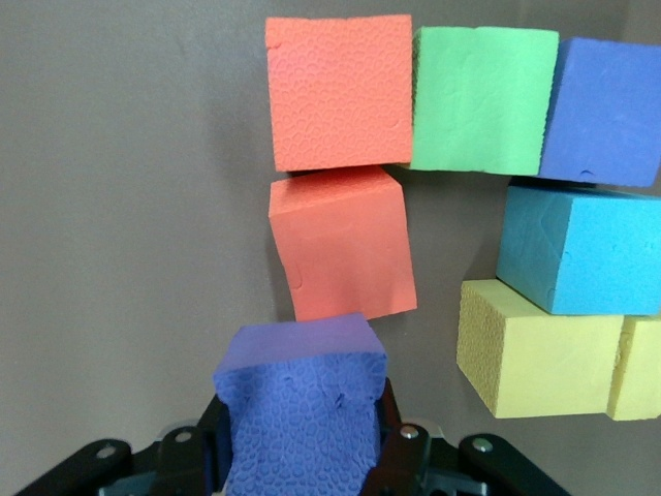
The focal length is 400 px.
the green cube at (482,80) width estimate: 5.9 cm
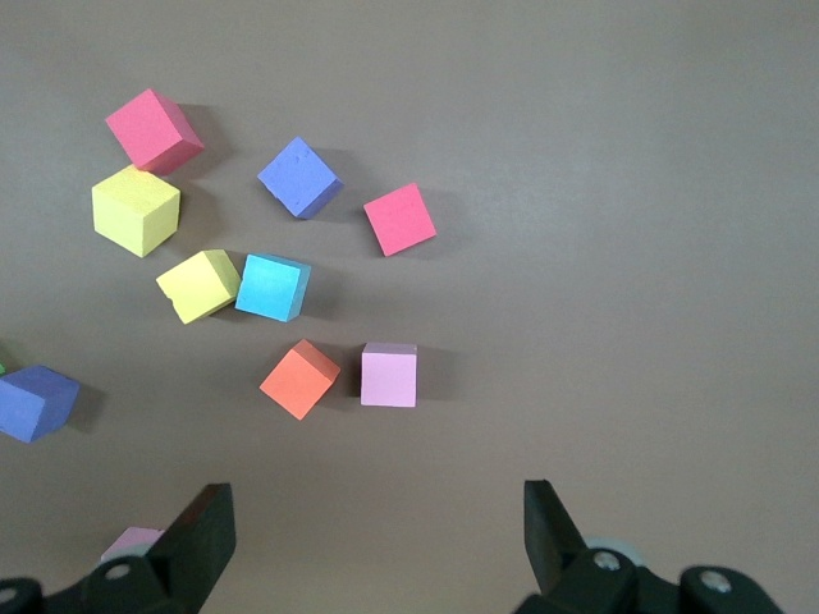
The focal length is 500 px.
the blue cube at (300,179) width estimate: 6.9 cm
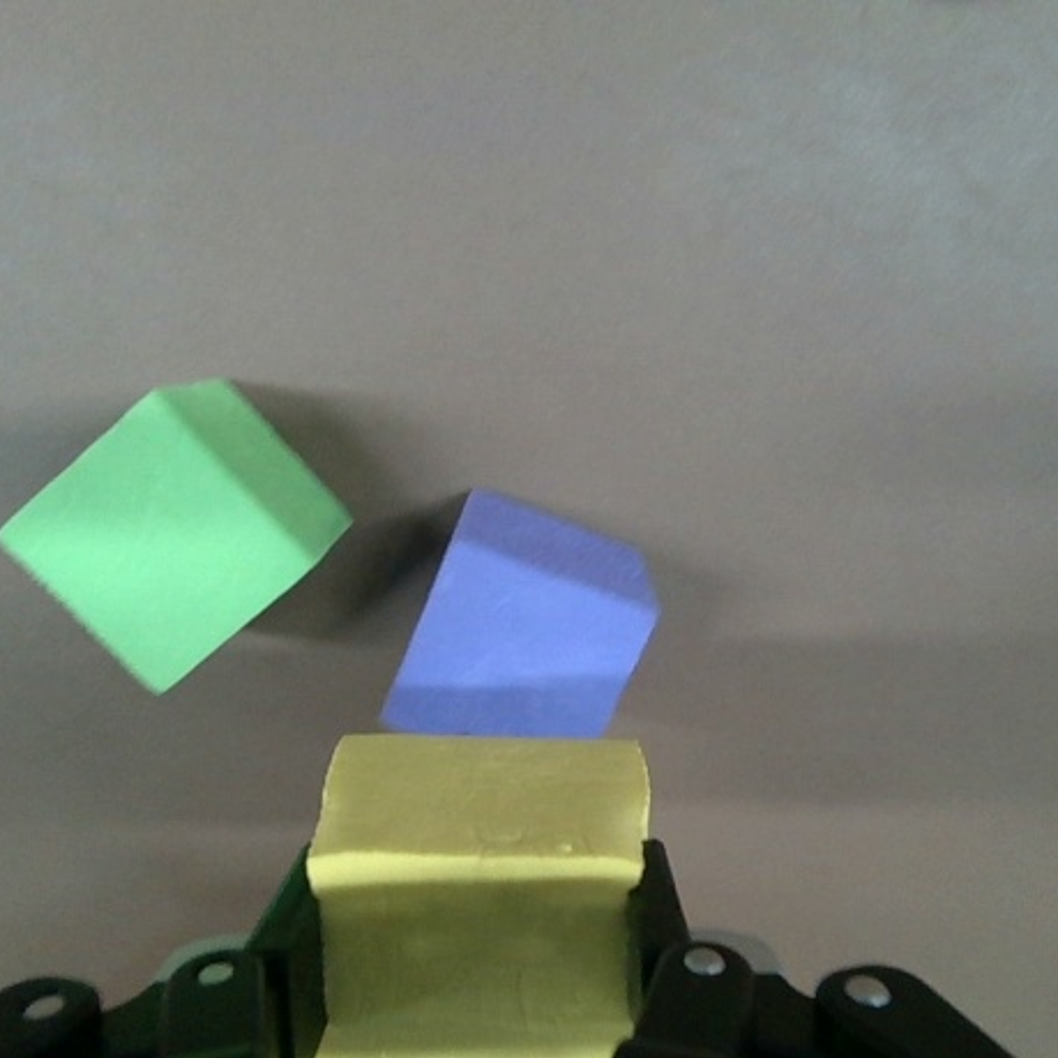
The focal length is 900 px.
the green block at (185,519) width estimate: 7.7 cm
